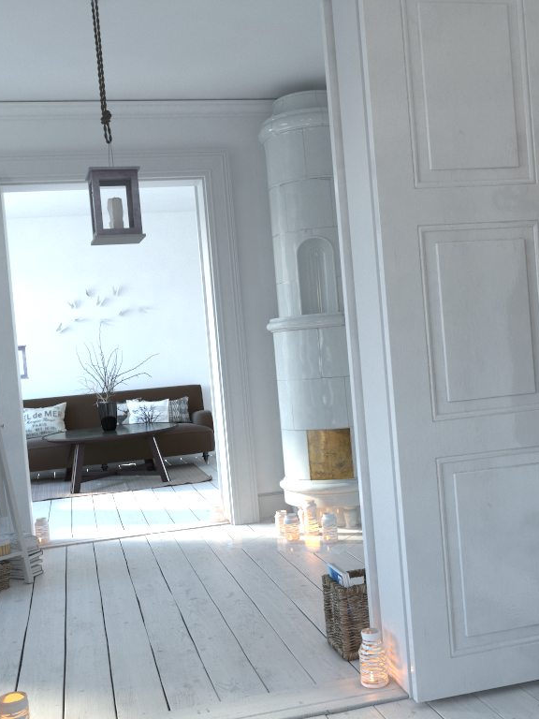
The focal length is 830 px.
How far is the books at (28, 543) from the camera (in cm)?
464.1
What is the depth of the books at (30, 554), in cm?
464.4
